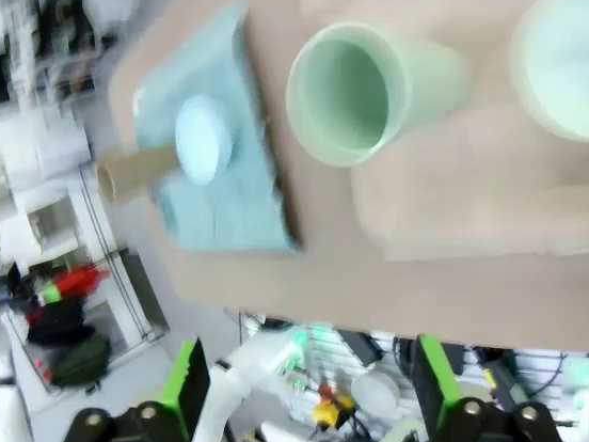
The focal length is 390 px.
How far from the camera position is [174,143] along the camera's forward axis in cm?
67.5

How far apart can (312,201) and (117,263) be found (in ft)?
13.227

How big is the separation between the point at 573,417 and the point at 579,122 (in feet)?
1.631

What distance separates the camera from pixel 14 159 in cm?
316.8

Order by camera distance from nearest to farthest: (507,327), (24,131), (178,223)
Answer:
(507,327) → (178,223) → (24,131)

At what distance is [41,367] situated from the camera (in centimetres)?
315.2

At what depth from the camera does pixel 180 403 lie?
0.100 metres

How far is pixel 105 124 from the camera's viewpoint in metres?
3.136

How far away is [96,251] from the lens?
12.614 feet

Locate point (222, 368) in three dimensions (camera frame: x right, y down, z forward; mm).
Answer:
(-167, 339, 838)

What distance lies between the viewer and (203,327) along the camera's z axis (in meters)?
3.177

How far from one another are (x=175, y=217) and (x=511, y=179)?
666mm

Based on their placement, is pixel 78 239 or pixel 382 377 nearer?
pixel 382 377

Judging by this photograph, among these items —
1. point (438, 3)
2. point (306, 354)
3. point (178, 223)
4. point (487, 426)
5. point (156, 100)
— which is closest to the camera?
point (487, 426)

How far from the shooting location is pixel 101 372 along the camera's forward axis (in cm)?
353.7

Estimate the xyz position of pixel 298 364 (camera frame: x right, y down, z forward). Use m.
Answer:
(0.009, 0.355, 0.915)

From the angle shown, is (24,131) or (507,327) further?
(24,131)

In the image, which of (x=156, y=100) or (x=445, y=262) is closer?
(x=445, y=262)

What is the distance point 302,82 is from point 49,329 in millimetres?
3883

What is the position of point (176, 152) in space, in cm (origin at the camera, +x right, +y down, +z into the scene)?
(-21.2, -12.5, 67.1)

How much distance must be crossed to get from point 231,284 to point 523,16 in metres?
0.679

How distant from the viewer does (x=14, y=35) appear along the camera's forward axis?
6.437ft

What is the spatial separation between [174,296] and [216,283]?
2.780m
